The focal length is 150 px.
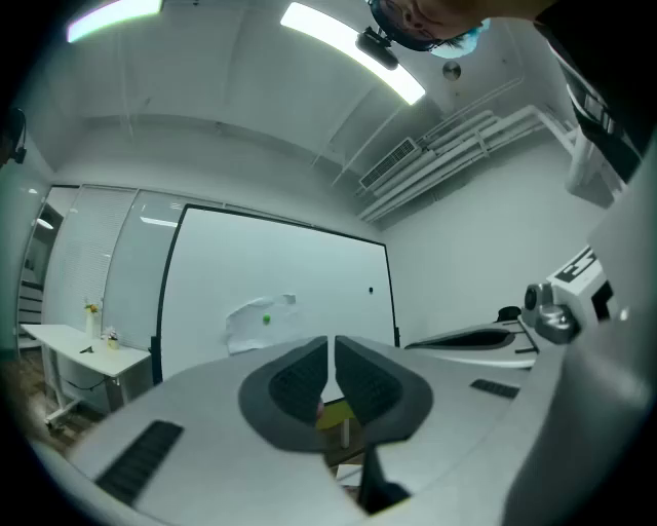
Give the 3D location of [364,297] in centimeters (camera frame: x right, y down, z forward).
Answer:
(18.6, 19.3, 82.8)

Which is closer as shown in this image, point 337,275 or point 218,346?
point 218,346

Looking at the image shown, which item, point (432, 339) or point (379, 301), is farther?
point (379, 301)

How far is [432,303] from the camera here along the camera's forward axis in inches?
74.41

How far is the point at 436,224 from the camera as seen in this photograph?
6.354ft

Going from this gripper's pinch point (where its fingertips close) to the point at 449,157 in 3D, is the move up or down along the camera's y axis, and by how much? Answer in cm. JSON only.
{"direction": "up", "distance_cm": 123.0}

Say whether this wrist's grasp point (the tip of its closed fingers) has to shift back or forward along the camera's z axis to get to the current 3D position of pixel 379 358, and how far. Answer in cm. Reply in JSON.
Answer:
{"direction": "back", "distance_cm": 3.8}

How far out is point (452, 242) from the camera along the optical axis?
5.702ft

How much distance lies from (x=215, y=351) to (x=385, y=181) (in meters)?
2.484

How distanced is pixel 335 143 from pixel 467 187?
1.909m

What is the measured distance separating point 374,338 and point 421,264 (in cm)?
177.2

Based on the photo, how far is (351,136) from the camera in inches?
69.20

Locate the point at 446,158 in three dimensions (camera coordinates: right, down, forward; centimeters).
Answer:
(130.0, -117.2, 132.0)

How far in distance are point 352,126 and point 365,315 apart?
2197mm

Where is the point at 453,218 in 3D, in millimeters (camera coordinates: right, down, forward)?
(1645, -593, 1733)

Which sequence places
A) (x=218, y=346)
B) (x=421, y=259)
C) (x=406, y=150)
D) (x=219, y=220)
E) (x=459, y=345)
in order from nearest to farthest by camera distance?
(x=459, y=345), (x=218, y=346), (x=219, y=220), (x=406, y=150), (x=421, y=259)

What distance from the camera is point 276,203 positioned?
185.1 cm

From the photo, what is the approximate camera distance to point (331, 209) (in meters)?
2.287

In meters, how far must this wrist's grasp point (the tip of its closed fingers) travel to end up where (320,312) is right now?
0.603

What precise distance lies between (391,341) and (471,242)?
169.5 cm

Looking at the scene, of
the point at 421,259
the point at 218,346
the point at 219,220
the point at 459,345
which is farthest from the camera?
the point at 421,259

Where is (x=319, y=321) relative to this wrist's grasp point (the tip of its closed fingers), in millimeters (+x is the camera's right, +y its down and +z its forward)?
(-58, 211, 560)

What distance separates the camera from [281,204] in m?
1.882

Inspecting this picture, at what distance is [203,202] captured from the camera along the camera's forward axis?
4.544 feet

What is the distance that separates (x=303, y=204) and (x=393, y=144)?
157.3 centimetres

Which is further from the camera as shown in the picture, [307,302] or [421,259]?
[421,259]

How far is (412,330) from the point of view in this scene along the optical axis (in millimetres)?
2087
